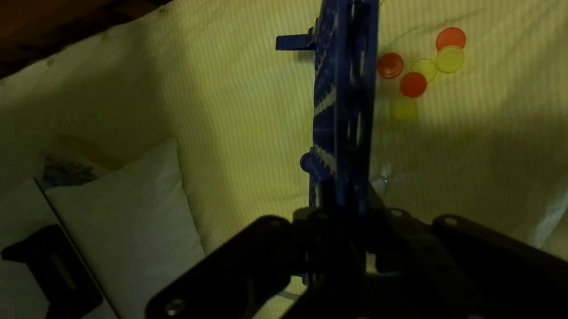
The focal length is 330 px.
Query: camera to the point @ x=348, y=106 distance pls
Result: Approx. 151 mm.
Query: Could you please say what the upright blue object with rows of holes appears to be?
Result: A Connect Four-style game grid
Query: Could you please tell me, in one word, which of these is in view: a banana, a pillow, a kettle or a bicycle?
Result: Pillow
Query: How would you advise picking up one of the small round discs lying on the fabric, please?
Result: Please grip it gently by its opposite edges, since it is thin and lies flat on soft fabric.
